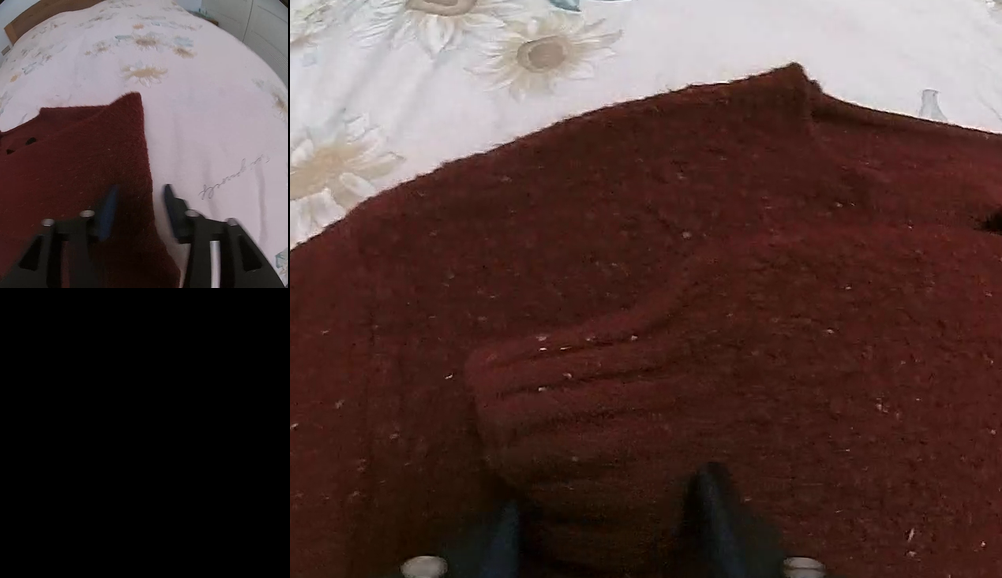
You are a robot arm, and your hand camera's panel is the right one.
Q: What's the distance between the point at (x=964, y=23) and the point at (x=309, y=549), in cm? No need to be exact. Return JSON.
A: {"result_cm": 46}
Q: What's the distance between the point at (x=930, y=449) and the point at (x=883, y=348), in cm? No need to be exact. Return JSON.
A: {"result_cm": 3}
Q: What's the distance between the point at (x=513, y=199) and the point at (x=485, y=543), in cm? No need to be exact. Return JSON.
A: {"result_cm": 11}
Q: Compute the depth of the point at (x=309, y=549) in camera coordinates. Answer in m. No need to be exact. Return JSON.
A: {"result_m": 0.10}
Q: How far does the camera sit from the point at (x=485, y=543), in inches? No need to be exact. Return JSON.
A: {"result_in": 3}
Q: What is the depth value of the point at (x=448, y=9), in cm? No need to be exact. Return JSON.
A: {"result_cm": 24}
